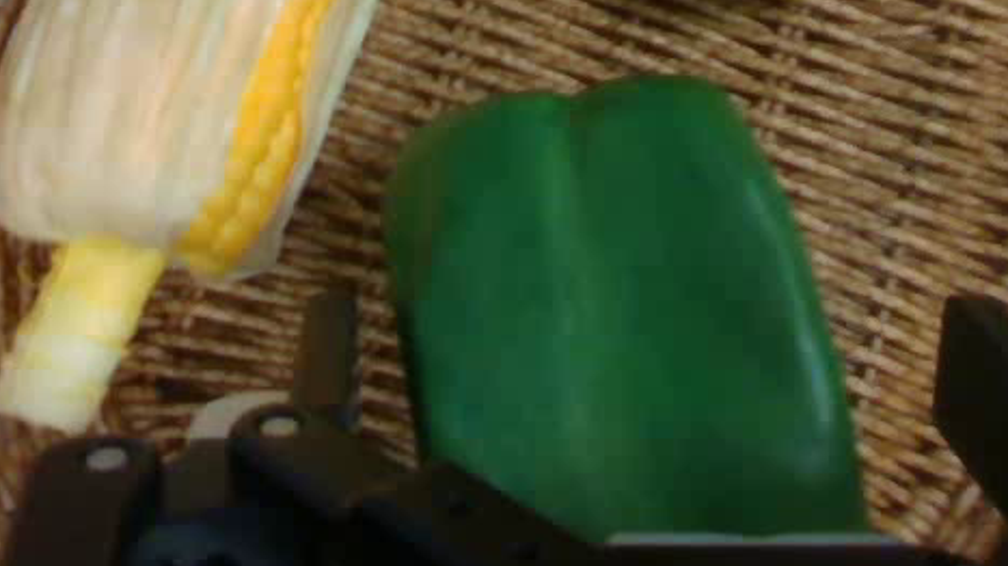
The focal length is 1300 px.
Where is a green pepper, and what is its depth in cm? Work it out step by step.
Pixel: (620, 351)
Endpoints: (405, 357), (817, 292)
Span in the image = √((817 − 405)² + (357 − 292)²) = 417 px
True span ≈ 6.0 cm
Depth = focal length × true span / span in the image = 1300 × 6.0 / 417 = 18.7 cm
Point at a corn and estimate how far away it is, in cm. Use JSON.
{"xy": [184, 44], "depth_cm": 20.8}
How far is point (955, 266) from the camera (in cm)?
24.1
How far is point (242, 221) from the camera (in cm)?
21.3
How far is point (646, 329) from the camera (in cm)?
18.4
